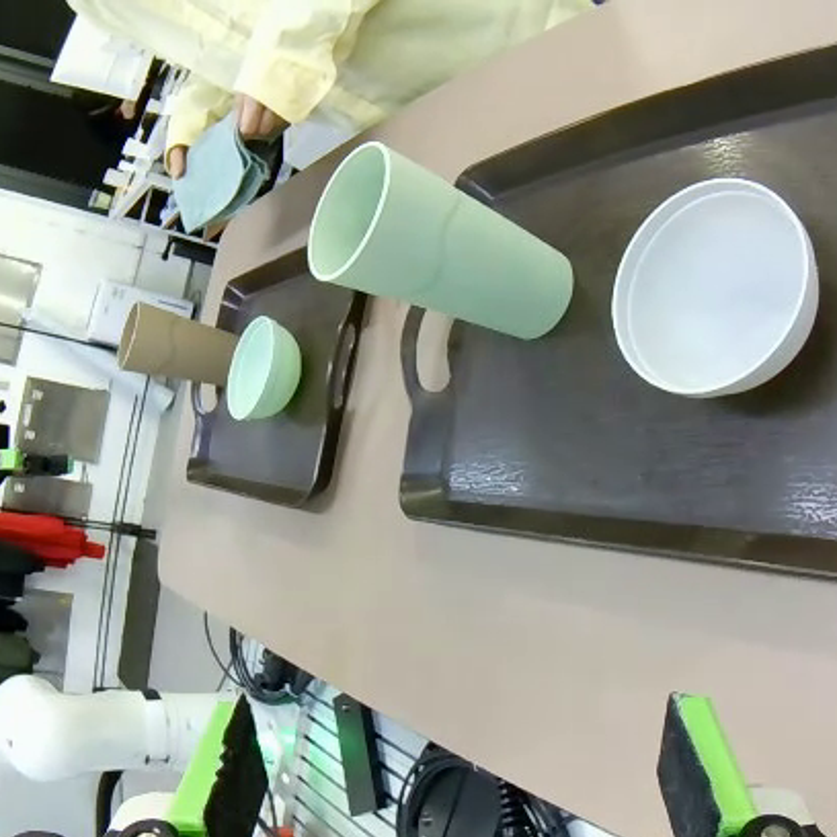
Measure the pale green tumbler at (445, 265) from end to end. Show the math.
True span ≈ 17.4 cm
Opposite edges: (322, 194), (553, 327)
Apparent span = sqrt((553 - 322)^2 + (327 - 194)^2) = 267 px
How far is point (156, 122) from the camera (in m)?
2.640
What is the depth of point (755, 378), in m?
0.319
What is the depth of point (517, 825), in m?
0.614
